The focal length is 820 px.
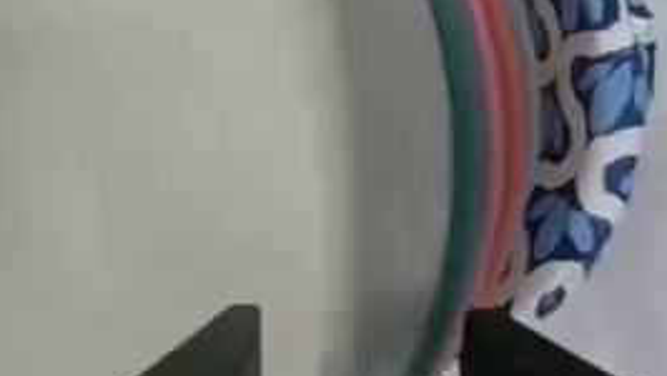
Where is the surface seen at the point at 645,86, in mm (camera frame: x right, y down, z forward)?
(76, -25, 203)

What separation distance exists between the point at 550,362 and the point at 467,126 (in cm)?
5.5

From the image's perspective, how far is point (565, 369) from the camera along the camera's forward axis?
8.5 centimetres

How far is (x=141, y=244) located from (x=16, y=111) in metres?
0.037

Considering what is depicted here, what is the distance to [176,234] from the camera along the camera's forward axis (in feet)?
0.512

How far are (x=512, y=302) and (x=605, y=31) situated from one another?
0.234 feet

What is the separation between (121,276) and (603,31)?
126 millimetres

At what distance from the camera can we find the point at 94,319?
6.32 inches

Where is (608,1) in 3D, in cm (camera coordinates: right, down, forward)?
(6.5, -4.4, 19.8)

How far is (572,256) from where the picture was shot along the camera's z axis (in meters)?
0.209

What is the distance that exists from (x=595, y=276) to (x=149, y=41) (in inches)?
7.18

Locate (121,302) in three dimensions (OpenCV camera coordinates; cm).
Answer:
(-4.3, 2.3, 16.0)

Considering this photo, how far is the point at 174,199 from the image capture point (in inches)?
6.13

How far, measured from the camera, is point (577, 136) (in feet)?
0.676

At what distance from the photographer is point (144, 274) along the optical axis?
0.521ft

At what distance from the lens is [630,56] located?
7.85 inches

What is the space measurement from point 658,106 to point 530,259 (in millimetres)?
83

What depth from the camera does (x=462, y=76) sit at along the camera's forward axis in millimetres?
132
